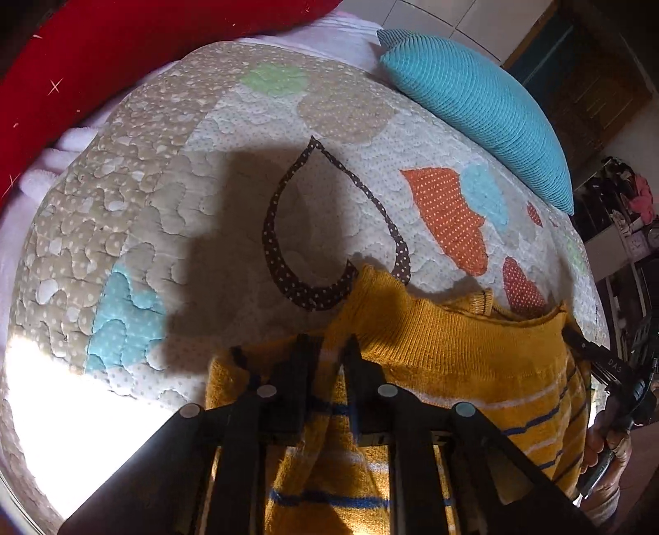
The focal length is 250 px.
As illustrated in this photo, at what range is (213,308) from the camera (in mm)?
118

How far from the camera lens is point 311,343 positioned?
106 mm

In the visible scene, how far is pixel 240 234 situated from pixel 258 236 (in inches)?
0.43

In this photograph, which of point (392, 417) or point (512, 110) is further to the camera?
point (512, 110)

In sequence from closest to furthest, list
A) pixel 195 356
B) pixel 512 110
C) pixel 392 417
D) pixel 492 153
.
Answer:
pixel 392 417 → pixel 195 356 → pixel 512 110 → pixel 492 153

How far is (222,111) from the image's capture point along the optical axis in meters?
0.162

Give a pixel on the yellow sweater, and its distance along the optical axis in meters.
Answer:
(444, 342), 0.133 meters

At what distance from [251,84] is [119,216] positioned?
0.171 metres

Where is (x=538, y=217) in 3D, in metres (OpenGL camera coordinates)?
(0.323, 0.089, -0.277)

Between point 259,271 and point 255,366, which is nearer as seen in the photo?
point 255,366

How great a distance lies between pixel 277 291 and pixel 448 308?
10.7 cm

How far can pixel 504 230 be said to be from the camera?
0.231 meters

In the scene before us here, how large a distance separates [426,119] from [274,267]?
0.866ft

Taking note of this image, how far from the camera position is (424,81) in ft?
0.720

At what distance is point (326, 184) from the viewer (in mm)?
172

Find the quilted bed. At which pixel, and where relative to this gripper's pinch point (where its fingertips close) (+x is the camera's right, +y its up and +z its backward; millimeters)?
[173, 214], offset (-88, 70, 7)

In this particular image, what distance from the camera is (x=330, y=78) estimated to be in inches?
8.74

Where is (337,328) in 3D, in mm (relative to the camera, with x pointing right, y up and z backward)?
(5, -26, -121)

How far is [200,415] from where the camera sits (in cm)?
6.3
